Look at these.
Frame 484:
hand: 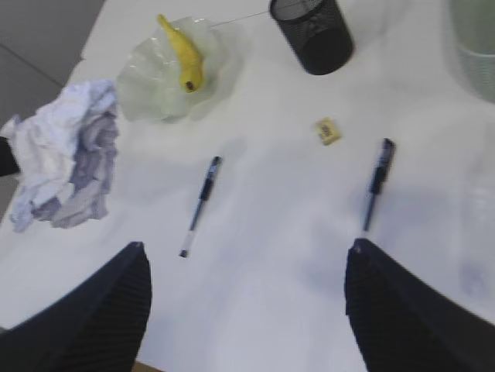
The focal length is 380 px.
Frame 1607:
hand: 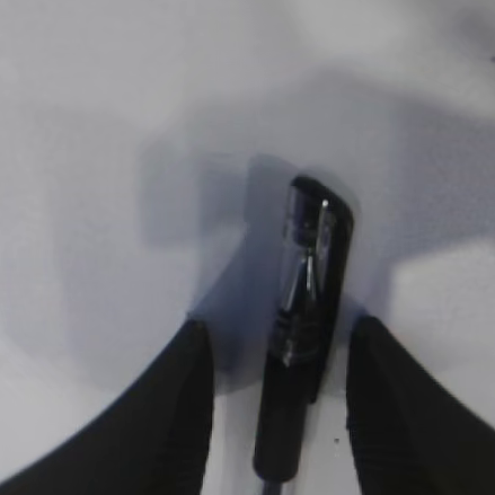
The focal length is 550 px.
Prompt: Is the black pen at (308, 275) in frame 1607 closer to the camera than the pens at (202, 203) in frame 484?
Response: Yes.

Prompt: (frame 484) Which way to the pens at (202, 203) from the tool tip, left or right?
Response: Left.

